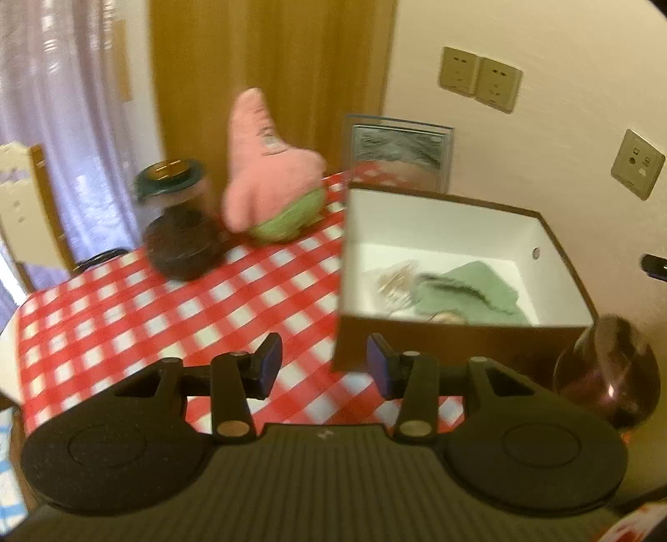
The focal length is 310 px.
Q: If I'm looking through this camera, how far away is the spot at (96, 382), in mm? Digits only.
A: 295
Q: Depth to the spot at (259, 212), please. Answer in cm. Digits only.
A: 44.5
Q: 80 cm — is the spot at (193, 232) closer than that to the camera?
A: Yes.
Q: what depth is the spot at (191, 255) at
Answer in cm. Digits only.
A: 40.6
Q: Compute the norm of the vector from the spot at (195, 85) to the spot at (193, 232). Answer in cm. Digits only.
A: 22.9
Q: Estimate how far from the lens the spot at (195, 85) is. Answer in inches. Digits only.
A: 15.3
